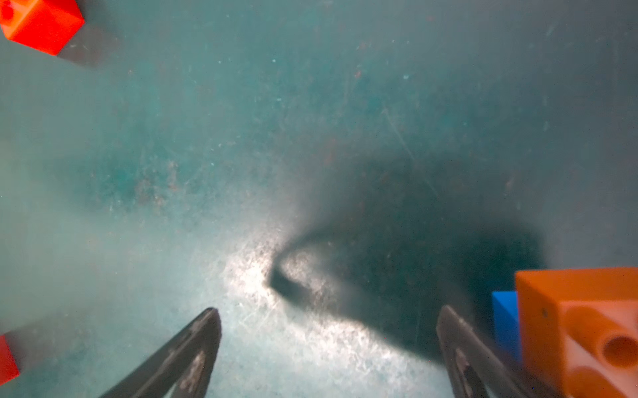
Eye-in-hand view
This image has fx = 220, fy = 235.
> Does the blue brick at 505,320 fail to be nearer the camera than the orange brick at 580,327?
yes
> Would the blue brick at 505,320 need a longer hook than the orange brick at 580,327 to pull it in to the camera?
yes
> In a vertically flipped version of this photo, is the blue brick at 505,320 on the left or right?
right
> Pushed sideways the long way to the frame's border, which border does the blue brick at 505,320 hit, right or left?
left
